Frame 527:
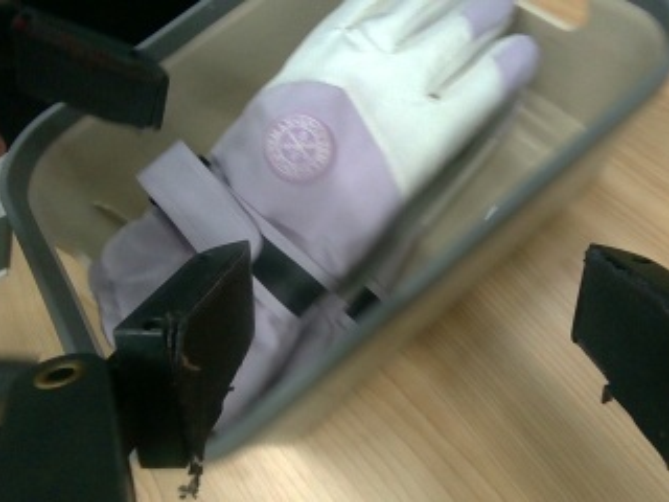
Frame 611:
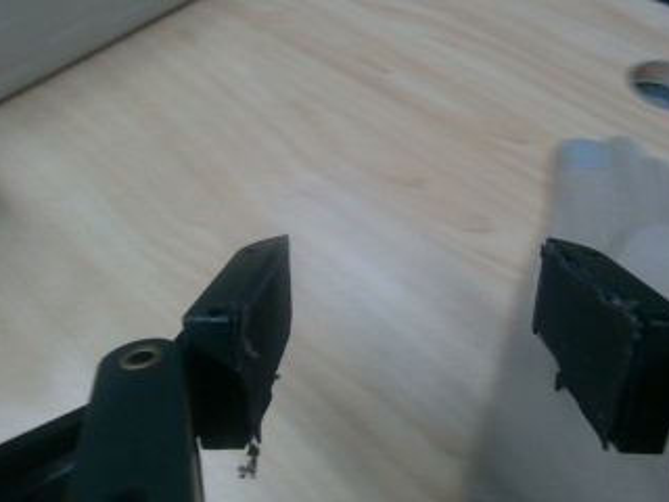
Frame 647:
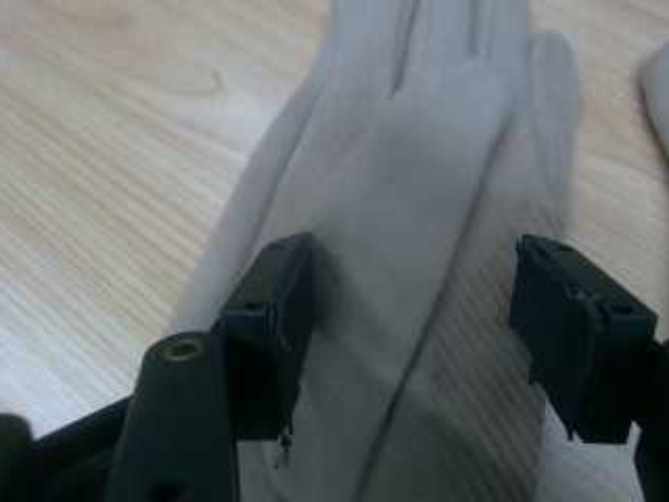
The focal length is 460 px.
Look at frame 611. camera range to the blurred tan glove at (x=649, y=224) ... 8.2 inches
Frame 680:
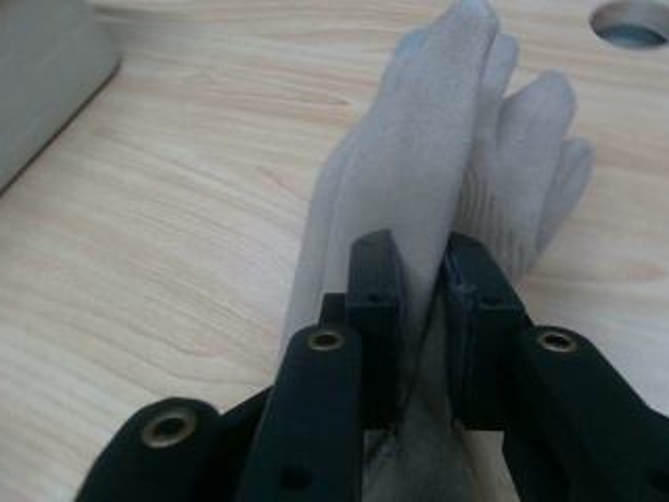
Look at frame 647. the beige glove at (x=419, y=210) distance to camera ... 4.0 inches
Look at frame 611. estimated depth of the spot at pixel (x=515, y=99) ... 10.4 inches
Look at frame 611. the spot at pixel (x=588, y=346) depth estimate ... 3.0 inches
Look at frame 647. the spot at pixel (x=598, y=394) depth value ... 2.6 inches
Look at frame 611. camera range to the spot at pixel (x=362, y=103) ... 10.7 inches
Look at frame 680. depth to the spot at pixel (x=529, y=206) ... 5.4 inches
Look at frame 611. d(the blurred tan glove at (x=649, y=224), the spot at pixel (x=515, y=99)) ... 4.2 inches
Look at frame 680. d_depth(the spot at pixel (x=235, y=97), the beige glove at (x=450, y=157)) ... 6.7 inches
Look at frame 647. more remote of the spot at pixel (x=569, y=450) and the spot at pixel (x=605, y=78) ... The spot at pixel (x=605, y=78)
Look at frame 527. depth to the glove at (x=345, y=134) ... 7.7 inches
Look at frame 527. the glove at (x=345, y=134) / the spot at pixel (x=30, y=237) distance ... 5.9 inches
